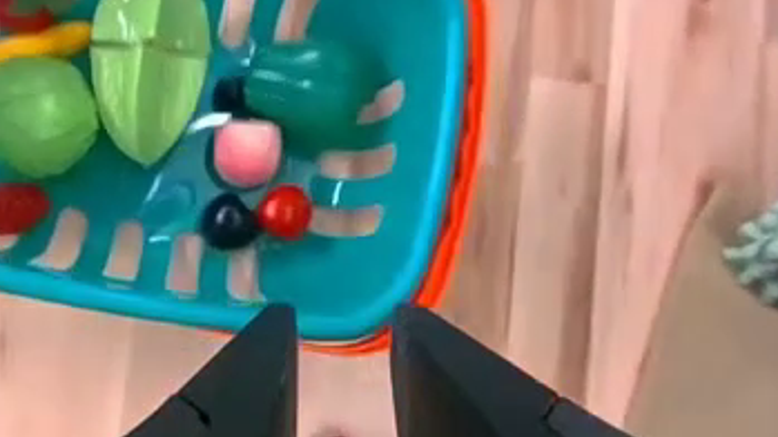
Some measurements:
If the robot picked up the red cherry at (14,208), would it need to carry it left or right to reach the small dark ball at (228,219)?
right

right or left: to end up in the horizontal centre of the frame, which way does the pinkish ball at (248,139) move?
right

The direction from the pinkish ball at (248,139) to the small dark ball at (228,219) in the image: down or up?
down

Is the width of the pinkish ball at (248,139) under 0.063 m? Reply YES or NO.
YES

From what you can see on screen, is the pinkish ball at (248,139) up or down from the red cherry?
up

